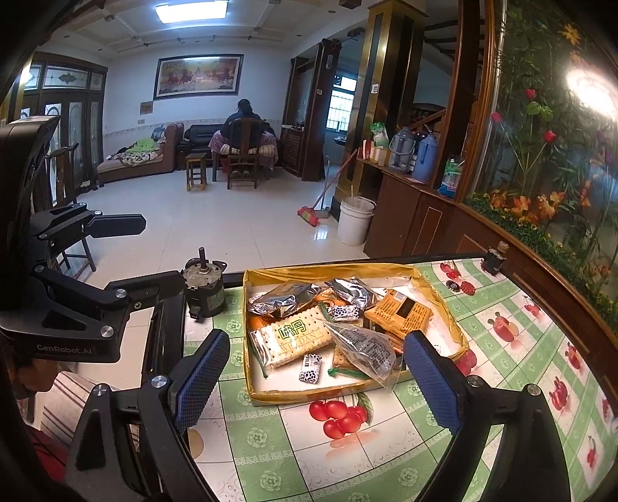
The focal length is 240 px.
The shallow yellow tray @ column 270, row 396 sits 20.1 centimetres from the camera.
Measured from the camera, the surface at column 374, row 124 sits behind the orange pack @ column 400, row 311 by 146.5 centimetres.
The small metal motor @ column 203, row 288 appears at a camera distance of 27.4 centimetres.
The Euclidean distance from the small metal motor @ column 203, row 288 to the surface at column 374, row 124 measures 204.8 centimetres.
